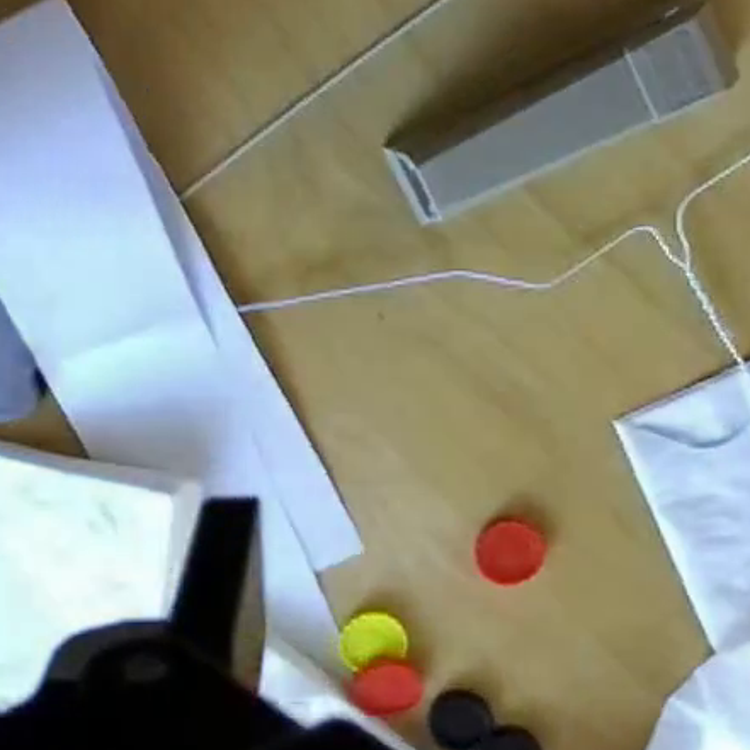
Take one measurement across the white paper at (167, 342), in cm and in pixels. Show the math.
True span ≈ 8.6 cm
Opposite edges: (58, 402), (234, 306)
Span in the image = √((234 − 58)² + (402 − 306)²) = 200 px
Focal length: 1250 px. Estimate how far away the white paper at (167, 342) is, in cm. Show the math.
Depth = focal length × true span / span in the image = 1250 × 8.6 / 200 = 53.8 cm
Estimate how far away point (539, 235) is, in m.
0.526
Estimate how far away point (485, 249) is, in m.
0.528
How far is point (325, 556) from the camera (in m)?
0.567
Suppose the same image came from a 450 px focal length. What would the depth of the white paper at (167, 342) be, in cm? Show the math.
Depth = focal length × true span / span in the image = 450 × 8.6 / 200 = 19.4 cm
